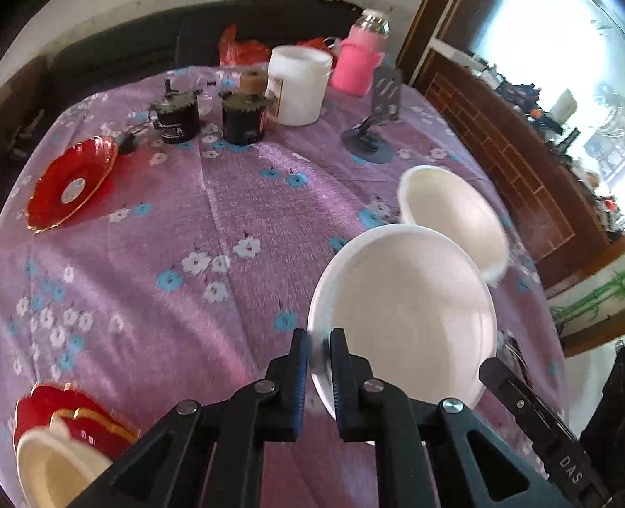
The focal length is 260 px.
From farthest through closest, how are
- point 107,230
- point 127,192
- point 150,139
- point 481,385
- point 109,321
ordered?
1. point 150,139
2. point 127,192
3. point 107,230
4. point 109,321
5. point 481,385

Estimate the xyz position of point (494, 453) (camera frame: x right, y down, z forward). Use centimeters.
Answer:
(4.9, 5.3, 3.9)

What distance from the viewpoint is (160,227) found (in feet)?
0.733

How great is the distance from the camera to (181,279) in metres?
0.204

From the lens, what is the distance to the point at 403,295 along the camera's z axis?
160 mm

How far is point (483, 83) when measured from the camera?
2.291 ft

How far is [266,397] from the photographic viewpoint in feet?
0.229

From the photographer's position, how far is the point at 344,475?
0.148m

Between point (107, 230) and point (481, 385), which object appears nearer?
point (481, 385)

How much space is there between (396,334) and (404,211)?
0.391ft

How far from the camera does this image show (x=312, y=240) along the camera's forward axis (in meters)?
0.250

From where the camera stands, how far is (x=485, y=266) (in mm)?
235

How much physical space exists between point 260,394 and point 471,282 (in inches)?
6.06

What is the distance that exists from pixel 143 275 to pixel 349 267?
0.186m

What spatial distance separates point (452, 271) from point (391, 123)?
34.6cm

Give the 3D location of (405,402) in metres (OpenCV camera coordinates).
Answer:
(0.028, 0.044, 0.063)

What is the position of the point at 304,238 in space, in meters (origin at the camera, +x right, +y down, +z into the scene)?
(-0.008, -0.015, 0.250)

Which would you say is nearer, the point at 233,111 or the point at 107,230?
the point at 107,230

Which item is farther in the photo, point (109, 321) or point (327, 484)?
point (109, 321)

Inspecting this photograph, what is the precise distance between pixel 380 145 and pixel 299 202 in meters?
0.185

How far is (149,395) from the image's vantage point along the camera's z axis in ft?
0.495

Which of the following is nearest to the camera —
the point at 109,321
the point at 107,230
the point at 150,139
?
the point at 109,321

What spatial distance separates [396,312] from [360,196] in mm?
170
